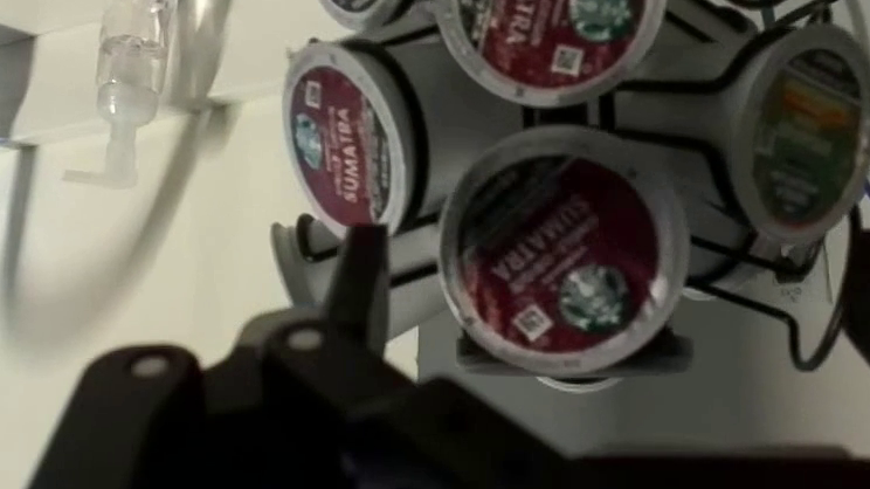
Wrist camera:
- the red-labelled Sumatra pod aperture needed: 0.05 meters.
